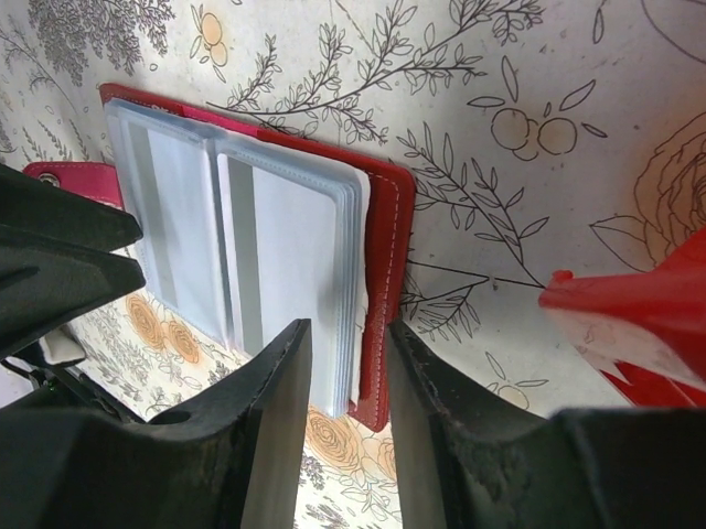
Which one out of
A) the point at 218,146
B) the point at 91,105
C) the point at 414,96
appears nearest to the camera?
the point at 414,96

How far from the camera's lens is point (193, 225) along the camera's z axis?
19.2 cm

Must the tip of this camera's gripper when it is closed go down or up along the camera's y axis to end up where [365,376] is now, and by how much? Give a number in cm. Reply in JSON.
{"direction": "down", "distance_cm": 2.0}

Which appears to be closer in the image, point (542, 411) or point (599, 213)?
point (599, 213)

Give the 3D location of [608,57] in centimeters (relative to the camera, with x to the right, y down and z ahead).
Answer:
(4.9, -4.0, 9.2)

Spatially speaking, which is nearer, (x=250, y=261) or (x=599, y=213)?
(x=599, y=213)

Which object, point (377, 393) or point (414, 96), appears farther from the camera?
point (377, 393)

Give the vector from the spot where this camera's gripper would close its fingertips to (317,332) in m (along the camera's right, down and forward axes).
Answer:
(-0.011, 0.004, 0.017)

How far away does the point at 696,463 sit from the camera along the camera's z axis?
0.031 meters

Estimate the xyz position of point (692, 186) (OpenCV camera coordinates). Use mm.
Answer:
(65, -15, 92)

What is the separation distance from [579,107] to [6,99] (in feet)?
1.079

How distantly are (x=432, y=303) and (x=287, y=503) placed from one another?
70 millimetres

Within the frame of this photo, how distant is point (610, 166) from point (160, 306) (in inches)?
9.36

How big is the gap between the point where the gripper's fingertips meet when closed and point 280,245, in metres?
0.036

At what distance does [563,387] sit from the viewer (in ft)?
0.417

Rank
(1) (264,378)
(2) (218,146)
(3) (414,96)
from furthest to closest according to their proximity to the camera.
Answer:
(2) (218,146) > (3) (414,96) > (1) (264,378)

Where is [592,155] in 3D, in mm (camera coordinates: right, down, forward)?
(51, -23, 101)

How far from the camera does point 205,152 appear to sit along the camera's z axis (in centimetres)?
16.7

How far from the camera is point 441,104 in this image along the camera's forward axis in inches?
4.60

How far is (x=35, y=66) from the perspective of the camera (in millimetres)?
246

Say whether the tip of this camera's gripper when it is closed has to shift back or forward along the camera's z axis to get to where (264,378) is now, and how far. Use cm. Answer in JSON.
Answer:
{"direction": "back", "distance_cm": 5.5}

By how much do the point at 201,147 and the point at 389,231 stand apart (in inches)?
3.04

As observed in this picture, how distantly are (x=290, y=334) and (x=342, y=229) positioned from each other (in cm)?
3.4

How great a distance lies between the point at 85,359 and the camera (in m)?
0.411

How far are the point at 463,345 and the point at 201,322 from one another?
0.131 meters

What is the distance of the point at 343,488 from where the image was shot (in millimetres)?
221

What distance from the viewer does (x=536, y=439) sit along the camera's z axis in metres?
0.037
